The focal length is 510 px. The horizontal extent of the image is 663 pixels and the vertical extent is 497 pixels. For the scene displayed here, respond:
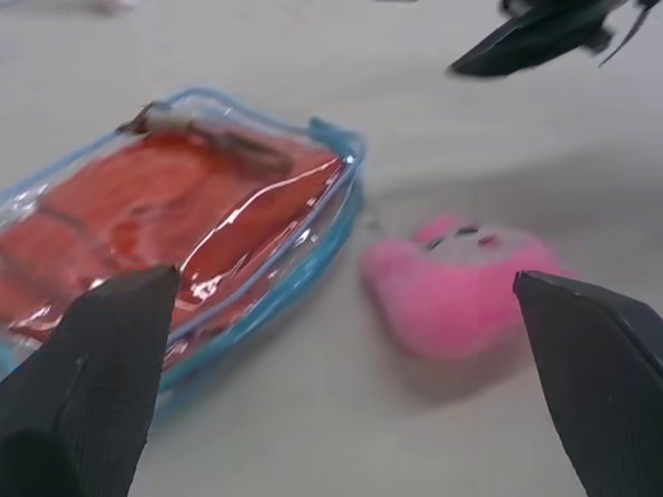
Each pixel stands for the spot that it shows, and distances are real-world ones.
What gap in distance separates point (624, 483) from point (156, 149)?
29.5 centimetres

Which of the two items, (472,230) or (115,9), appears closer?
(472,230)

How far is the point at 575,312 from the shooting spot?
0.272ft

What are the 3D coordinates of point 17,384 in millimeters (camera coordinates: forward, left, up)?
(60, 39, -17)

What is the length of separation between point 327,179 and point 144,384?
0.222m

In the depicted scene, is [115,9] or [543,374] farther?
[115,9]

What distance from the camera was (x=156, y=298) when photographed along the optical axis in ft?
0.294

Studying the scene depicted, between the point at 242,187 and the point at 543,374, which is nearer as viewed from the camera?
the point at 543,374

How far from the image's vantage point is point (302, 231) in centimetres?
26.3

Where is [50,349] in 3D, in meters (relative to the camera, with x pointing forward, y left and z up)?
(0.065, 0.037, -0.014)

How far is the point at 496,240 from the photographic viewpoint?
0.859 feet

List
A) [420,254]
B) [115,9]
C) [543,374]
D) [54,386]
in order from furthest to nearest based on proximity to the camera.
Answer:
[115,9], [420,254], [543,374], [54,386]

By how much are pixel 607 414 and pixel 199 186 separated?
24.9 cm

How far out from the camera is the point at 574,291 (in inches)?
3.38

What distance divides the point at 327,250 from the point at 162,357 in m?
0.176

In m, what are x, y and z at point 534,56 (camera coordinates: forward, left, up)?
(0.247, -0.099, 0.094)

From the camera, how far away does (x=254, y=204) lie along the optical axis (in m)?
0.278

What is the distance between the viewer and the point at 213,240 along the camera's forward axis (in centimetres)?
26.2

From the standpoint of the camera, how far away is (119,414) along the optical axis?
7.1cm

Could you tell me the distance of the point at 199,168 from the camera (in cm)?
29.5

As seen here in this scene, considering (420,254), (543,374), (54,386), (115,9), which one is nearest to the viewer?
(54,386)

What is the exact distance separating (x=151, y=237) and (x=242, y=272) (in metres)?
0.054
